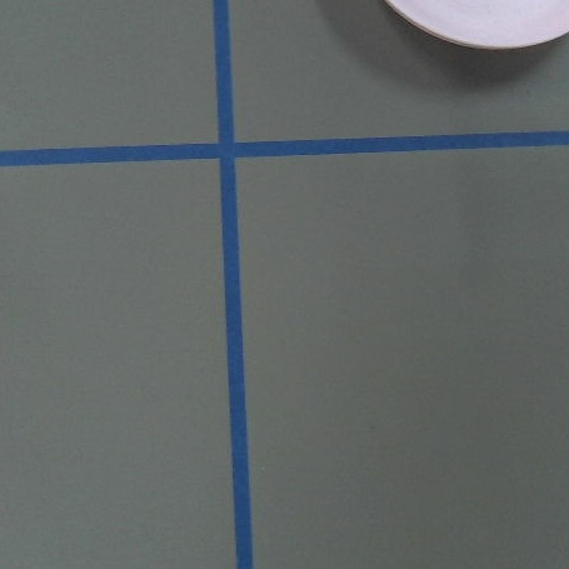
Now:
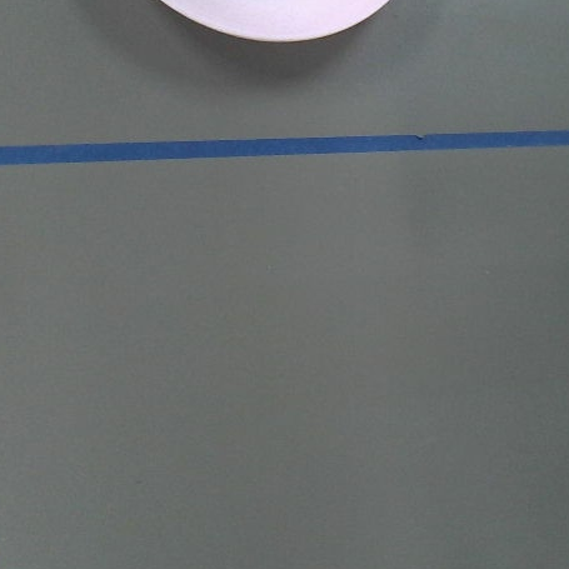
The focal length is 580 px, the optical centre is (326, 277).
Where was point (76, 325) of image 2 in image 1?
[326, 290]
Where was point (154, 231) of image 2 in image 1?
[388, 212]
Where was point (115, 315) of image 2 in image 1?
[357, 282]
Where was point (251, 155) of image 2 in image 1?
[469, 148]
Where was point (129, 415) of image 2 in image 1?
[367, 369]
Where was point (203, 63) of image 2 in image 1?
[429, 70]
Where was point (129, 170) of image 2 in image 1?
[369, 161]
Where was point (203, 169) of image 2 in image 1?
[429, 160]
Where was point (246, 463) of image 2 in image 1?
[465, 418]
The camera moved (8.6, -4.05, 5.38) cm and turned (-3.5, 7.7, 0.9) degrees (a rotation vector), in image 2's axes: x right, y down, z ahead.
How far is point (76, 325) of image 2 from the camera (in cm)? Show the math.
Same point in image 1: (326, 290)
Lens distortion: small
Without the rotation = (326, 290) rotated by (3.5, -7.7, -0.9) degrees = (247, 255)
Shift in x = 247 − 76 = 171 px
Pixels from centre = 247 − 326 = -79 px
Depth = (focal length × move right − pixels from centre × move ahead) / shift = (580 × 8.6 − (-79) × 5.38) / 171 = (4988 − (-425.02)) / 171 = 5413.02 / 171 = 31.7 cm
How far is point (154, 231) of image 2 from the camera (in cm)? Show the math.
Same point in image 1: (388, 212)
Lens distortion: small
Without the rotation = (388, 212) rotated by (3.5, -7.7, -0.9) degrees = (309, 176)
Shift in x = 309 − 154 = 155 px
Pixels from centre = 309 − 326 = -17 px
Depth = (focal length × move right − pixels from centre × move ahead) / shift = (580 × 8.6 − (-17) × 5.38) / 155 = (4988 − (-91.46)) / 155 = 5079.46 / 155 = 32.8 cm
